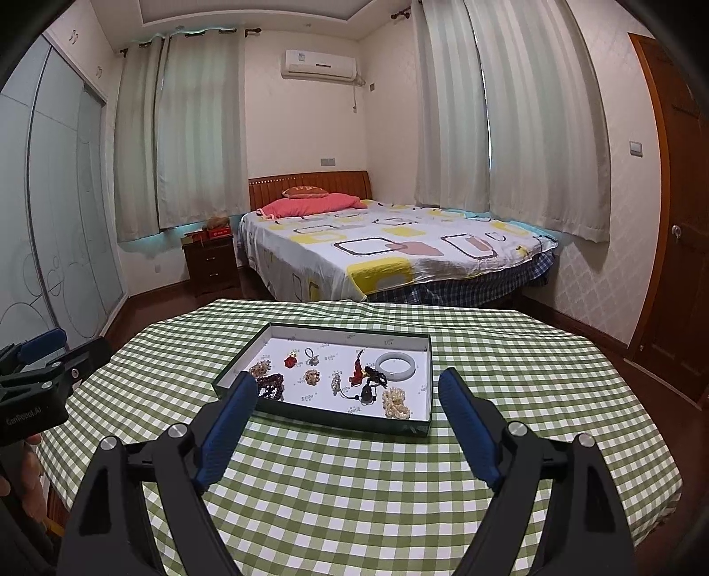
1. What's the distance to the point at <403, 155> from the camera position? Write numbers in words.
Two hundred thirty-five centimetres.
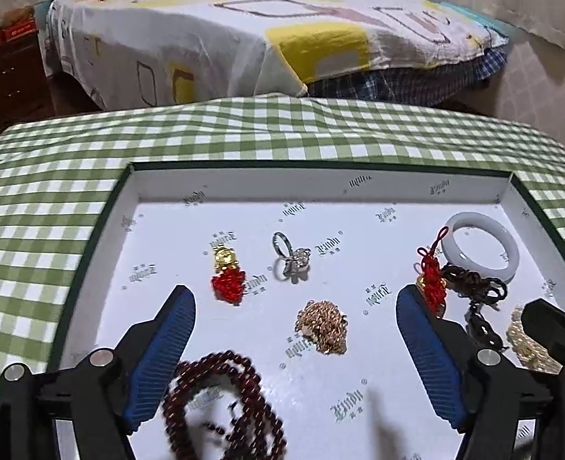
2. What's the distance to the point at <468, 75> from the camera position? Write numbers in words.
Ninety-nine centimetres.
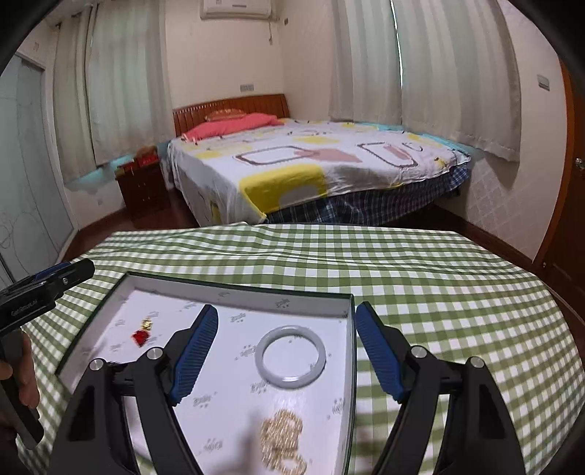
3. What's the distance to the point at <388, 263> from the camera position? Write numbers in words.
Thirty-two centimetres.
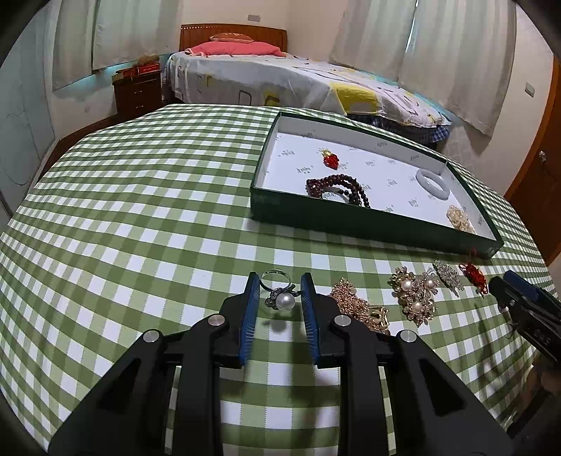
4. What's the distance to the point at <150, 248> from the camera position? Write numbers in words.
Fifteen centimetres.
